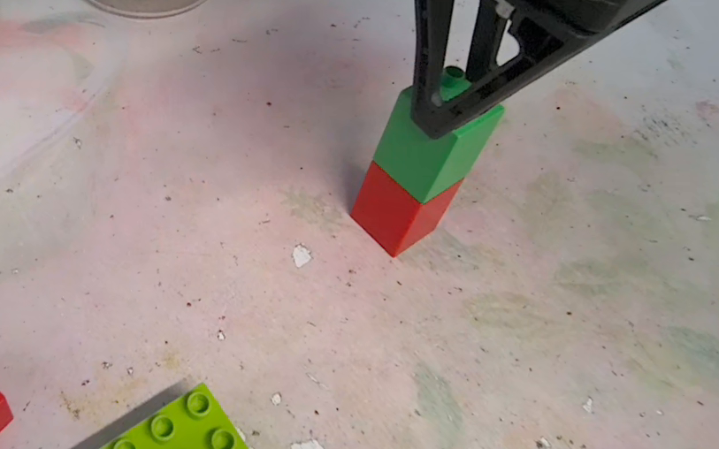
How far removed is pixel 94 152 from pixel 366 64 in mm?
186

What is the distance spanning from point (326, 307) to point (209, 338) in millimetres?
58

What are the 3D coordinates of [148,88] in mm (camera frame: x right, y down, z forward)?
(-126, -76, 336)

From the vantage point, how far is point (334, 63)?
0.39 m

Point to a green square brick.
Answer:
(435,155)

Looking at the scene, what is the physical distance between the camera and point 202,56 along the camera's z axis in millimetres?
366

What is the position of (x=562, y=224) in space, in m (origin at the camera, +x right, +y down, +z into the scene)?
(0.101, 0.001, 0.360)

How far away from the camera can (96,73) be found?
13.11 inches

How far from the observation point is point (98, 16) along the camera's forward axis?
0.36 meters

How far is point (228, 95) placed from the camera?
35.1 centimetres

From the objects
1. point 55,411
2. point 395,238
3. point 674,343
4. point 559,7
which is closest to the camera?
point 559,7

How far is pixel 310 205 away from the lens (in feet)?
1.04

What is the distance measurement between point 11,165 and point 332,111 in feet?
0.62

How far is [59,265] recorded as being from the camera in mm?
254

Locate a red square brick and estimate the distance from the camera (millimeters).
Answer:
[402, 213], 296 millimeters

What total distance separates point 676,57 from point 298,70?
10.87 inches

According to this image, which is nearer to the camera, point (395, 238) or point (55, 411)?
point (55, 411)

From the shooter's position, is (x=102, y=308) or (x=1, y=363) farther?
(x=102, y=308)

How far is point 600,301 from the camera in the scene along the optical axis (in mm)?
335
